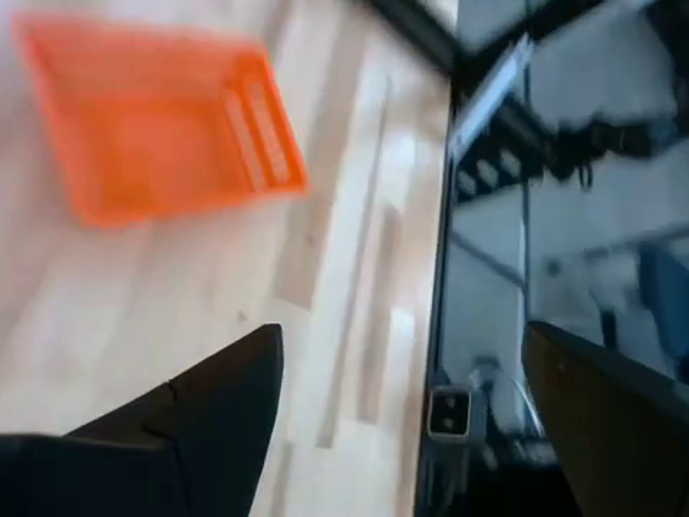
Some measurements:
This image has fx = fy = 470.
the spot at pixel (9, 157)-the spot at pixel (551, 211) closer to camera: spot at pixel (9, 157)
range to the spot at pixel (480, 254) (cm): 225
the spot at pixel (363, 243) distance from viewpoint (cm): 44
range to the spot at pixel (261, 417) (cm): 9
